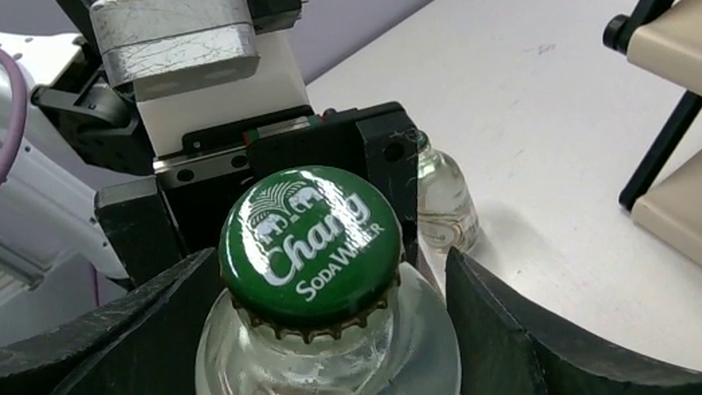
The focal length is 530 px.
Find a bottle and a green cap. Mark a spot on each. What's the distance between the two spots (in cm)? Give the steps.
Bottle: pixel (329, 376), depth ~ 11.2 cm
Green cap: pixel (310, 239), depth ~ 10.8 cm
Difference across the image ~ 3.0 cm
Depth difference = 11.2 - 10.8 = 0.4 cm
Straight-line distance = sqrt(difference across the image**2 + depth difference**2) = sqrt(3.0**2 + 0.4**2) = 3.0 cm
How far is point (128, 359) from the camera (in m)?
0.09
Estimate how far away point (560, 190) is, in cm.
58.9
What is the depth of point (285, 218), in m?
0.11
